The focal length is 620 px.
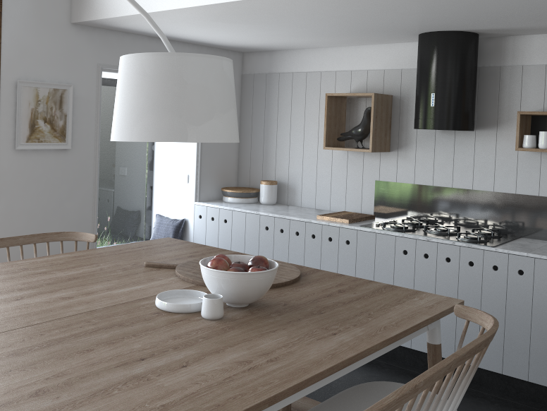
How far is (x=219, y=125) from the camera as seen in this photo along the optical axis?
2.03m

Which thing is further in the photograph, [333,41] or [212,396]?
[333,41]

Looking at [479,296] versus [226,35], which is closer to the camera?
[479,296]

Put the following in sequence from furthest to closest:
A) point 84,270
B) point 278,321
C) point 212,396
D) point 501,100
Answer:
point 501,100, point 84,270, point 278,321, point 212,396

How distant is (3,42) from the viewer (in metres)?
4.02

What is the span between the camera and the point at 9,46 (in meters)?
4.05

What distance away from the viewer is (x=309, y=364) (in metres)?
1.93

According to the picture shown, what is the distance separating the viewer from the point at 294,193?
5.61 meters

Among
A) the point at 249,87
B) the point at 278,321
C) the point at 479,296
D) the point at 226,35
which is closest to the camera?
the point at 278,321

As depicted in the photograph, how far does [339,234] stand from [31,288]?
256cm

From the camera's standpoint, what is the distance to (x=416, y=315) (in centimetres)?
248

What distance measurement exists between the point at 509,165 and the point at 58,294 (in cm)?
322

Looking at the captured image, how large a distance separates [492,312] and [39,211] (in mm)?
3117

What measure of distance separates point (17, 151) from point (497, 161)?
3.36 meters

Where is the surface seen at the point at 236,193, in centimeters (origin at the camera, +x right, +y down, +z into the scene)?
(-33, -11, 559)

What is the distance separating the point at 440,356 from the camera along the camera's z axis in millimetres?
2718

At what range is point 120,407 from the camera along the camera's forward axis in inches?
62.7

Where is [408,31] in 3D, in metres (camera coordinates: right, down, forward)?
(0.94, -1.21, 4.28)

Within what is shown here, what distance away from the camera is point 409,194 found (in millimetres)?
4912

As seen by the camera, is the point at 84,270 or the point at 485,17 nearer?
the point at 84,270

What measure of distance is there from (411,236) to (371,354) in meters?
2.16

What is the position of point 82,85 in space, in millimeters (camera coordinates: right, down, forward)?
(-1425, -890, 4531)

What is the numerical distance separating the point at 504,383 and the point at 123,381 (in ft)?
9.81
